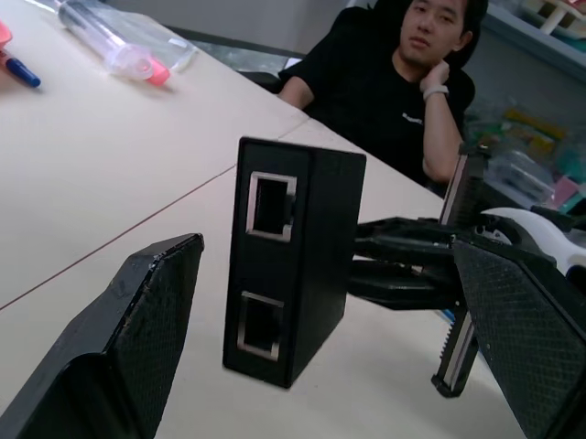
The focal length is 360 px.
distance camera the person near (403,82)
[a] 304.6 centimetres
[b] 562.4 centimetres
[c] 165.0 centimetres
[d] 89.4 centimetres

d

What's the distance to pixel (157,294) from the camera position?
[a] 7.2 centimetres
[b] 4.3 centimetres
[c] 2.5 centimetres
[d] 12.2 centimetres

a

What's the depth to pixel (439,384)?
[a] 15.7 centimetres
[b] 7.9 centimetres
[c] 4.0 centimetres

a

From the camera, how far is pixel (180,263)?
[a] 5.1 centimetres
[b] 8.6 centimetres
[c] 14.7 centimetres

b

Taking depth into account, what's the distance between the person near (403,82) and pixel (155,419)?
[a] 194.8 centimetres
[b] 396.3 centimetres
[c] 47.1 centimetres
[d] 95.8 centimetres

d

